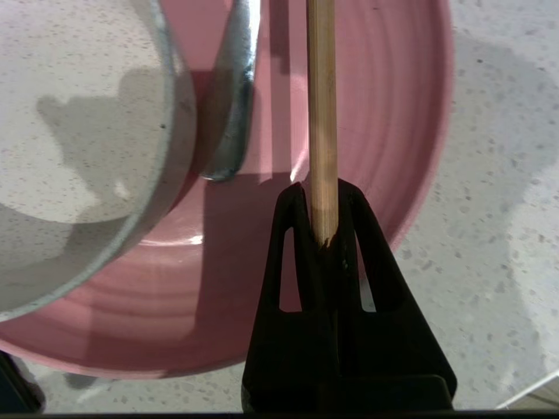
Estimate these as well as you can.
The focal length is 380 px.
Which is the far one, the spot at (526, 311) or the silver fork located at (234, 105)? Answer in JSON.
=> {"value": "spot at (526, 311)"}
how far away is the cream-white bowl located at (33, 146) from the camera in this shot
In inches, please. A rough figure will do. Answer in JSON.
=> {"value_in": 6}
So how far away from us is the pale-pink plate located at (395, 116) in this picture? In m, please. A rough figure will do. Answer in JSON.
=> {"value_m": 0.14}
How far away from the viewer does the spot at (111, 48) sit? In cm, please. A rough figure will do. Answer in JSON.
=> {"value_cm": 14}
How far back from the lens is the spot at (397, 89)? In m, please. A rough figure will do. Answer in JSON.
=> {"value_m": 0.14}
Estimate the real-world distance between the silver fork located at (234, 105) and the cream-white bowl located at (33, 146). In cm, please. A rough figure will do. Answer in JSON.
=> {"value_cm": 8}
